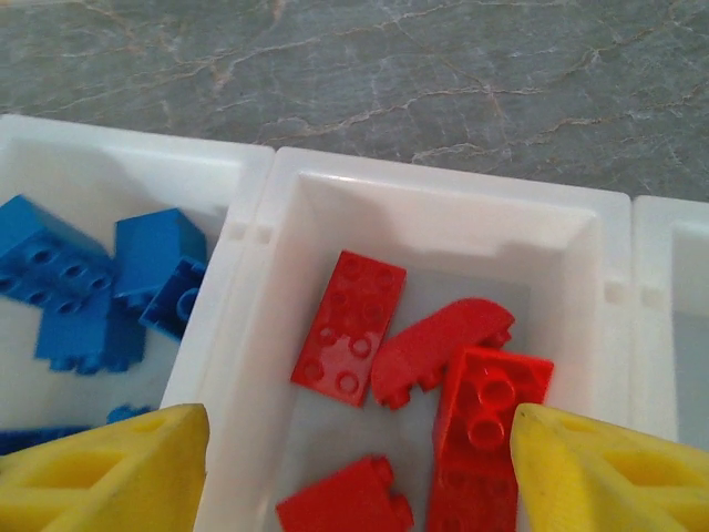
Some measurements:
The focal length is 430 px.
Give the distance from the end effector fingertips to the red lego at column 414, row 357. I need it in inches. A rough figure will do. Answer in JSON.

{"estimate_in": 3}

